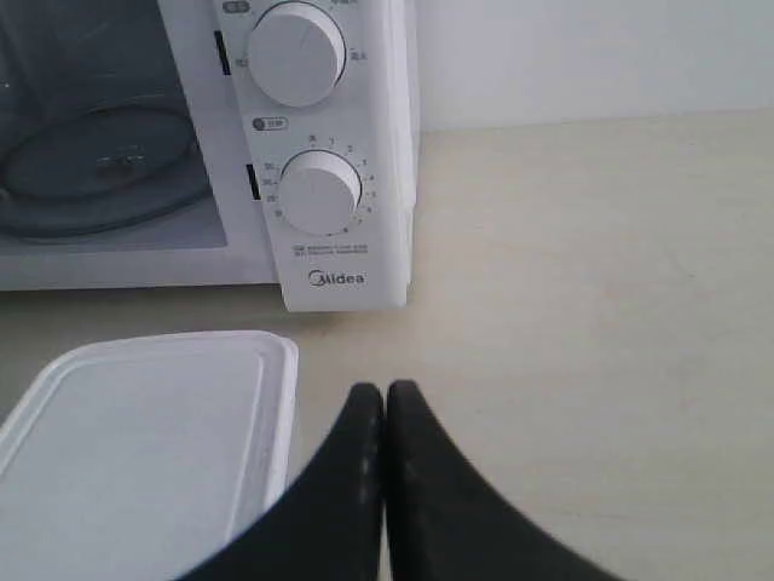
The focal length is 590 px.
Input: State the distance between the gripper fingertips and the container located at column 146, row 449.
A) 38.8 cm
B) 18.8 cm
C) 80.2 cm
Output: B)
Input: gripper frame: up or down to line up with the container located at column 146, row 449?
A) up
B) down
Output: B)
